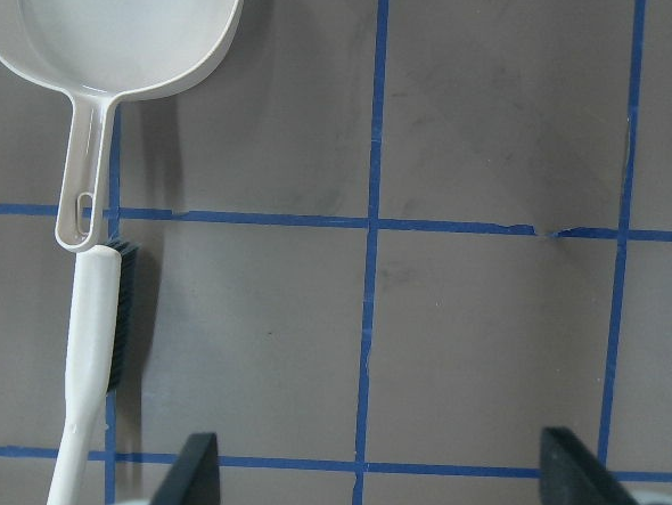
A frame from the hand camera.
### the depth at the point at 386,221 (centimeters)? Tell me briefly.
Close to 49.6 centimetres.

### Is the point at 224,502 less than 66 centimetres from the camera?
yes

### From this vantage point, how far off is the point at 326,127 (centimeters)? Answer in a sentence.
The point at 326,127 sits about 48.9 centimetres away.

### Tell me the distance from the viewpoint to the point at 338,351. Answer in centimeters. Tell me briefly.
Close to 50.8 centimetres.

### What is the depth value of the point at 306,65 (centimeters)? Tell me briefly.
Maybe 48.4 centimetres.

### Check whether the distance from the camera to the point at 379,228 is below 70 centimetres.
yes

